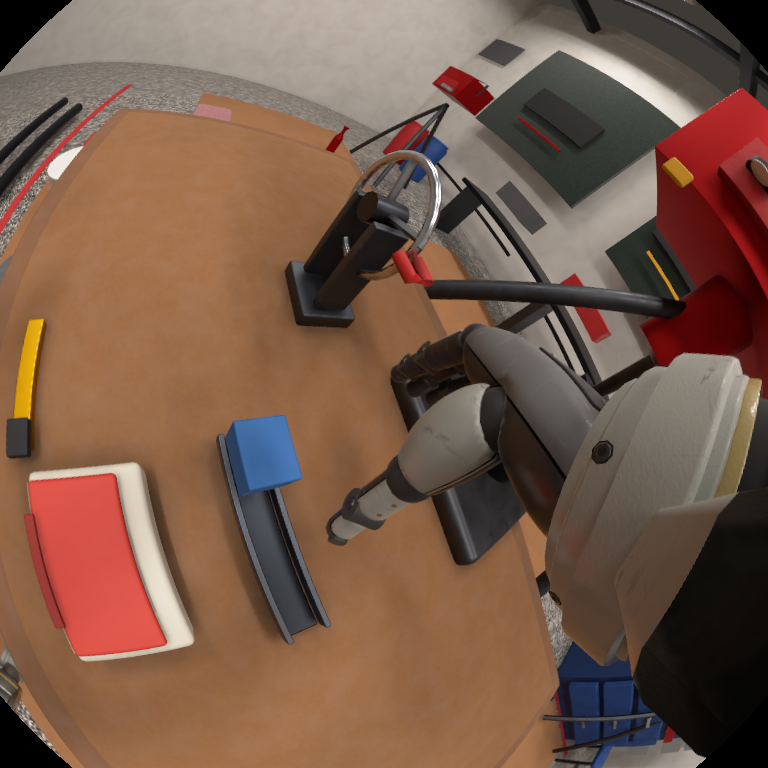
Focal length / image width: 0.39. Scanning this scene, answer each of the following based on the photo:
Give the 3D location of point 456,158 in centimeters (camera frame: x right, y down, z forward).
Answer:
(126.4, -393.2, 405.3)

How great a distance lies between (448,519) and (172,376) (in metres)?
0.44

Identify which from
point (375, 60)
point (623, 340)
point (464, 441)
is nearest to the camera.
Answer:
point (464, 441)

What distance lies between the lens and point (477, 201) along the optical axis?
3.17 meters

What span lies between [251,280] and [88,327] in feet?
0.85

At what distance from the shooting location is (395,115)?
4.52m

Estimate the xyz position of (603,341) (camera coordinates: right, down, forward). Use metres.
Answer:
(2.628, -0.509, 2.872)

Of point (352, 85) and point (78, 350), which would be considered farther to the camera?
point (352, 85)

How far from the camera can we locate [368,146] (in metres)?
3.83

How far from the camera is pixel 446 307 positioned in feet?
8.30

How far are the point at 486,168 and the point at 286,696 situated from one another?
5.45 metres

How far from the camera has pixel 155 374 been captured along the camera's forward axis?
0.28 metres

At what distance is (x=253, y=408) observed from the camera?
0.34 metres

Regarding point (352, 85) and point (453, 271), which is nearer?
point (453, 271)

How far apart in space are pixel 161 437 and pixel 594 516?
0.36 meters

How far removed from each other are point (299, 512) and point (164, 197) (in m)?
0.58

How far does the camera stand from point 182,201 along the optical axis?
386 mm

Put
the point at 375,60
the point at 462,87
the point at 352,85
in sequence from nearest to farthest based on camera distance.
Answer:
the point at 462,87 < the point at 375,60 < the point at 352,85

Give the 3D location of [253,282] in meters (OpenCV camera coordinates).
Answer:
(-0.206, -0.160, 0.421)

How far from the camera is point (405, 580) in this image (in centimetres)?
35.9

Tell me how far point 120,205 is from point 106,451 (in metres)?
0.42

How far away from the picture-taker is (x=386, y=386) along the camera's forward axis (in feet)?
1.65

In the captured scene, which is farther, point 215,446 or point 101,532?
point 215,446
